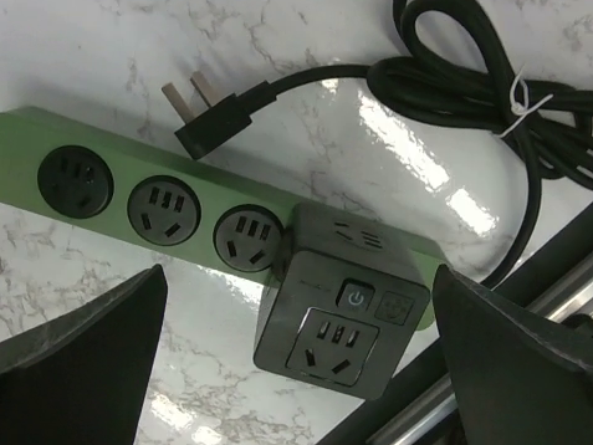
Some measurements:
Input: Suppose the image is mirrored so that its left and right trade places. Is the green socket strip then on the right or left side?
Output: right
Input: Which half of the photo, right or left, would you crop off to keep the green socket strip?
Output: right
